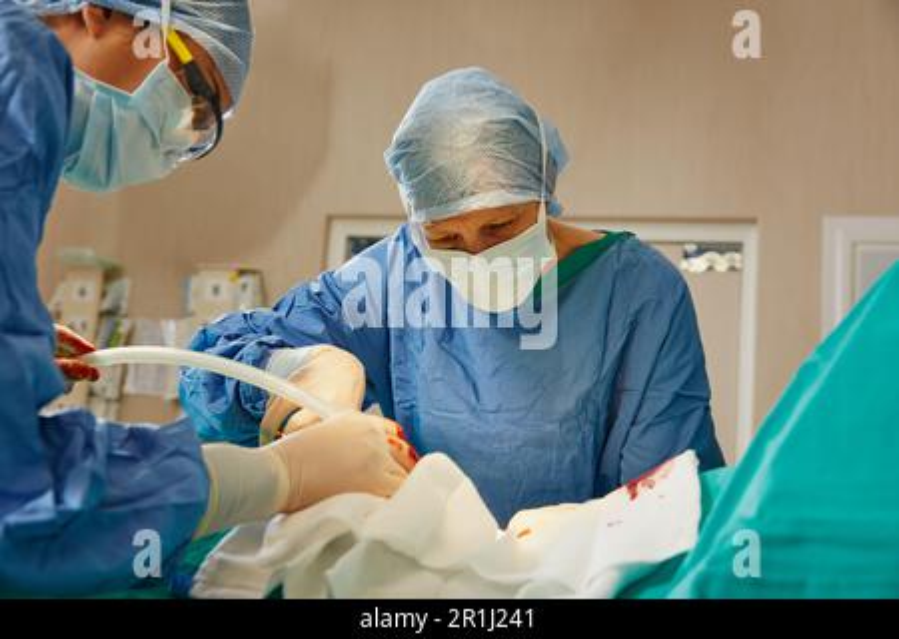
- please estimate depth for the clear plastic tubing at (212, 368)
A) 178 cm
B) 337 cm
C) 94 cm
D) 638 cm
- A
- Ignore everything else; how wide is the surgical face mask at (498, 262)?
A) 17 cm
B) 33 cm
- A
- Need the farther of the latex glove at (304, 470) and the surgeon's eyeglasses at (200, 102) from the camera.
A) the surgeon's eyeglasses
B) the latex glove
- A
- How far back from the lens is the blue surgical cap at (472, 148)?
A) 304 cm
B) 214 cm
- B
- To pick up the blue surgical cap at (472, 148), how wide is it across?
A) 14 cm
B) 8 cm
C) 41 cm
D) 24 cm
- D
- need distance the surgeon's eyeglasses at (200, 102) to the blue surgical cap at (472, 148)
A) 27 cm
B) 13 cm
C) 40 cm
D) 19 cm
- C
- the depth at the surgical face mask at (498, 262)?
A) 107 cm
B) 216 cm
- B
